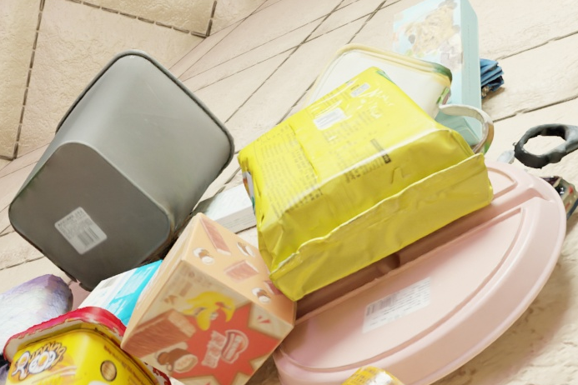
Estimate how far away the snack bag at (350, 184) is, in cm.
58.6
